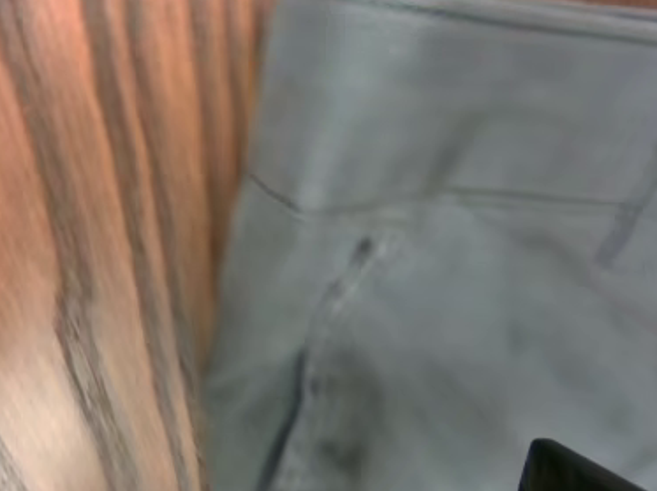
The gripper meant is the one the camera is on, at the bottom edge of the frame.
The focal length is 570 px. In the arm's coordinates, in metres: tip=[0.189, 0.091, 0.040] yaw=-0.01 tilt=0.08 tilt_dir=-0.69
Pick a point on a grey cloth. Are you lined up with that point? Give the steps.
Grey cloth: pixel (516, 275)
Going straight down, the gripper lands at: (233, 295)
Error right in the picture ≈ 0.071 m
Error up in the picture ≈ 0.005 m
Picture right, in the arm's axes = (cos(yaw), sin(yaw)) = (cos(-0.01), sin(-0.01)) = (1.000, -0.010)
Picture up, in the arm's axes = (-sin(yaw), cos(yaw)) = (0.010, 1.000)
Move = error right × picture right + error up × picture up = 0.071 × (1.000, -0.010) + 0.005 × (0.010, 1.000) = (0.071, 0.004) m
Target = tip + move = (0.189, 0.091) + (0.071, 0.004) = (0.260, 0.095) m
Distance to move = √(0.071² + 0.004²) = 0.071 m
Lined up (within 0.02 m)? 0.071 ≥ 0.02, so no
